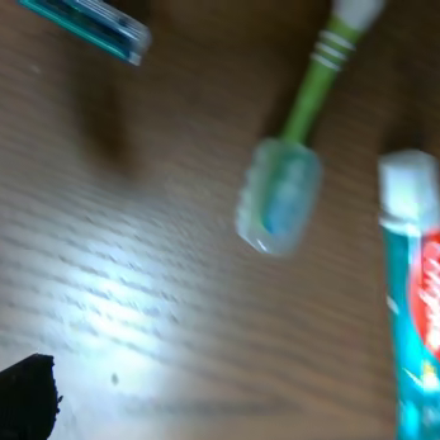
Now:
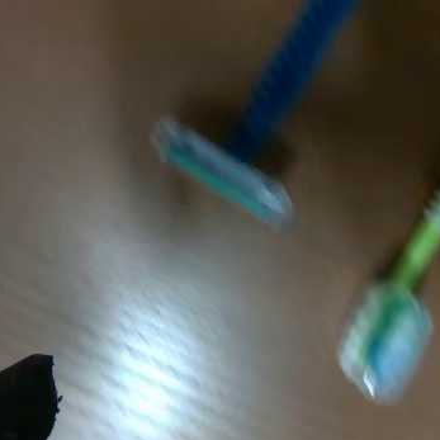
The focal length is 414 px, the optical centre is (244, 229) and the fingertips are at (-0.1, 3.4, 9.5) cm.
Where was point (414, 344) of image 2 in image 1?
[305, 190]
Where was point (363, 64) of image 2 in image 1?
out of view
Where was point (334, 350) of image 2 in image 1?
[231, 219]
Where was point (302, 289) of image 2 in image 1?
[188, 153]
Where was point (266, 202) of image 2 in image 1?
[121, 37]
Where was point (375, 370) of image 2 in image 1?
[269, 228]
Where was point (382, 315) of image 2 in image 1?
[273, 169]
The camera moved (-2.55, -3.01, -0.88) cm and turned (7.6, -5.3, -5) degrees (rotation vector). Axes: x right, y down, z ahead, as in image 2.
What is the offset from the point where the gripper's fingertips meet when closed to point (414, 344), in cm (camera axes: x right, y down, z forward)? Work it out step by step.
Match in image 1: (305, 190)
Lens distortion: small
With the camera's turn undone = (305, 190) rotated by (-7.6, 5.3, 5) degrees = (345, 252)
Parallax in y = 252 - 344 = -92 px
Pixels from centre = 252 - 229 = 23 px
Depth = (focal length × move down - pixels from centre × move ahead) / parallax = (414 × (-3.01) - 23 × (-0.88)) / (-92) = (-1246.14 - (-20.24)) / (-92) = -1225.9 / (-92) = 13.3 cm
Right of the camera = (x - centre x) × depth / focal length = (414 - 244) × 13.3 / 414 = 5.5 cm
Down from the camera = (y - centre y) × depth / focal length = (344 - 229) × 13.3 / 414 = 3.7 cm
From the fingertips = (right, down, depth) - fingertips = (5.5, 3.7, 13.3) - (-0.1, 3.4, 9.5) = (5.6, 0.3, 3.8) cm
Between the fingers? no
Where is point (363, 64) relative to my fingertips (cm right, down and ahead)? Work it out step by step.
Match in image 1: out of view, so can't triangulate
Estimated depth ≈ 13.4 cm
Right of the camera = (x - centre x) × depth / focal length = (363 - 244) × 13.4 / 414 = 3.9 cm
Down from the camera = (y - centre y) × depth / focal length = (64 - 229) × 13.4 / 414 = -5.3 cm
From the fingertips = (right, down, depth) - fingertips = (3.9, -5.3, 13.4) - (-0.1, 3.4, 9.5) = (4.0, -8.7, 3.9) cm
Between the fingers? no
